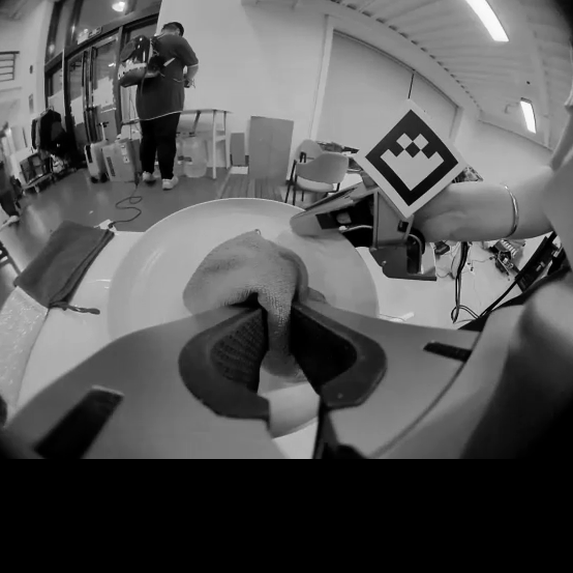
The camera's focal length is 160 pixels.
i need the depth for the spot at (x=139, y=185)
About 4.3 ft.

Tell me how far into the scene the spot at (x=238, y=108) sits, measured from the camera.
About 5.8 ft.

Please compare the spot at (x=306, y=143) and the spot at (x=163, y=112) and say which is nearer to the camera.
The spot at (x=163, y=112).

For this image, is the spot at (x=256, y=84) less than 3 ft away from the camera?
No.

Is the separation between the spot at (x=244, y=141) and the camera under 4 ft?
No.

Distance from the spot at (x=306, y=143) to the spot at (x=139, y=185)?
About 7.6 ft.

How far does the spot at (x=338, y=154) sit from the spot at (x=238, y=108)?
About 5.4 ft.

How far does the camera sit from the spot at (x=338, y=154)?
About 3.8 ft.

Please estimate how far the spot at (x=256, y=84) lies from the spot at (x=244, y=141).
About 2.7 ft.

